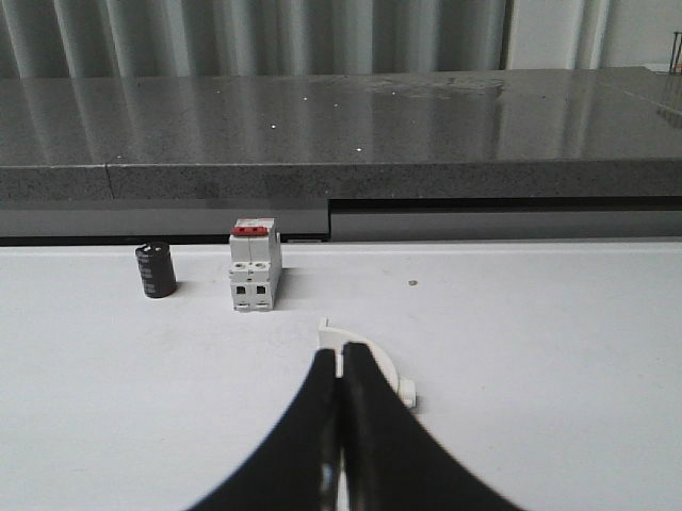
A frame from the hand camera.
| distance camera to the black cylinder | 49 centimetres. |
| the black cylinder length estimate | 5 centimetres. |
